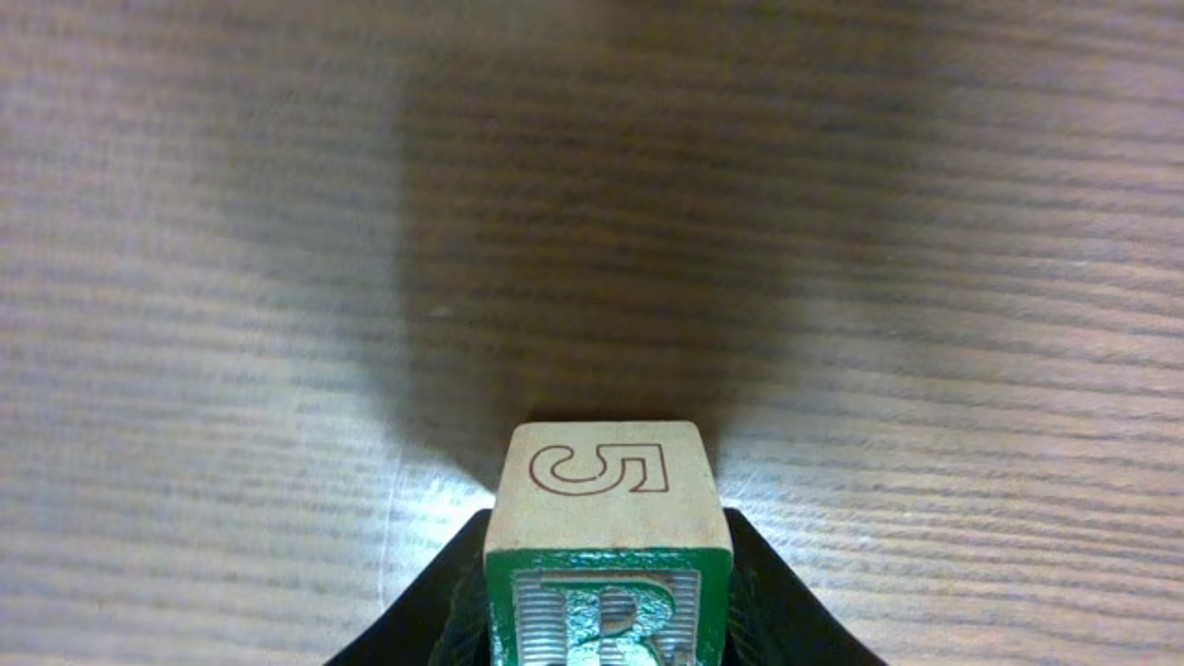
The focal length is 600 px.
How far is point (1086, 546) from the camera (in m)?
0.112
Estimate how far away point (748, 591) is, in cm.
7.1
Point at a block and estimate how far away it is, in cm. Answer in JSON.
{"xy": [605, 537], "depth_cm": 7.3}
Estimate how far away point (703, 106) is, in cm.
8.6
